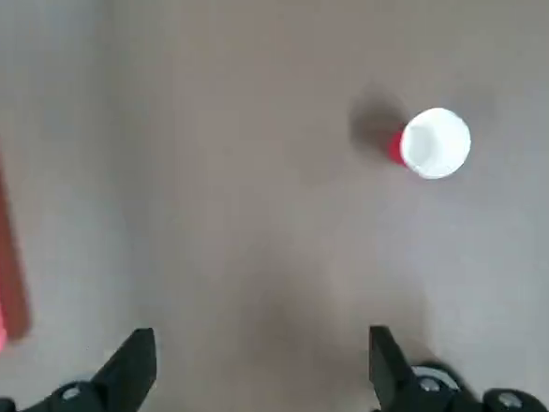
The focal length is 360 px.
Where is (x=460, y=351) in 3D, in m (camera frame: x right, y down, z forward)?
(0.262, 0.205, 0.502)

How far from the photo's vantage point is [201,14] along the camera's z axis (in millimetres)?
467

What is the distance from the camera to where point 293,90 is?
0.472 metres

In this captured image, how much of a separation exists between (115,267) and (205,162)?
19.2 centimetres

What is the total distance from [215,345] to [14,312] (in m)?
0.285

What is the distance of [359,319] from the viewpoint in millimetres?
503

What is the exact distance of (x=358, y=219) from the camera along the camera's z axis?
488mm

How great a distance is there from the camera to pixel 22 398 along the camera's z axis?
1.742 ft

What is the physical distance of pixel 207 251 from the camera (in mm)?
500

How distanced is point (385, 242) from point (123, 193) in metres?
0.362

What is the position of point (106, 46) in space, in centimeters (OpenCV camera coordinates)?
(-22.0, -20.9, 47.5)

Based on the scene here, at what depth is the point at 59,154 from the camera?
49.2cm

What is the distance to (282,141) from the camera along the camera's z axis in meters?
0.480

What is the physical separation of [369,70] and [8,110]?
1.575 feet

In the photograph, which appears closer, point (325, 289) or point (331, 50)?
point (331, 50)

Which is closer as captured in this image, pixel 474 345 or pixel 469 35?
pixel 469 35
